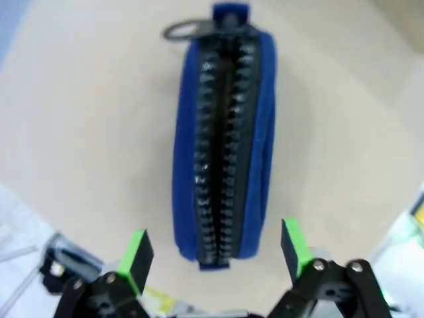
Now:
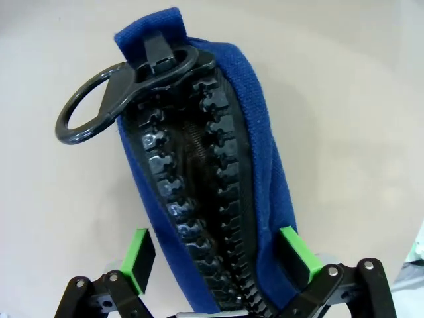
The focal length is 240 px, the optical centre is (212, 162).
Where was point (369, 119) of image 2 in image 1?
[352, 131]
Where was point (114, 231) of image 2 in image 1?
[140, 131]
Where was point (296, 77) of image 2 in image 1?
[308, 77]
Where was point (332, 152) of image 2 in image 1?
[316, 140]
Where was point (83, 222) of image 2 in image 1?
[120, 116]
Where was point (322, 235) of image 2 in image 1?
[287, 203]
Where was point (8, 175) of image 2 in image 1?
[77, 63]
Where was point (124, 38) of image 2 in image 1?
[216, 7]
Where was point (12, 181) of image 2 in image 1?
[79, 68]
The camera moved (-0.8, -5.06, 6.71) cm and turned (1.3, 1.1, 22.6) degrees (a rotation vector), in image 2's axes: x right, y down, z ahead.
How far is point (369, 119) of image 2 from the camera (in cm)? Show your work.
Same point in image 1: (352, 131)
Lens distortion: too large to triangulate
Estimated depth ~ 17.9 cm
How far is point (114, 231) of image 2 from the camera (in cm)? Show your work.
Same point in image 1: (140, 131)
Lens distortion: too large to triangulate
Estimated depth ~ 17.7 cm
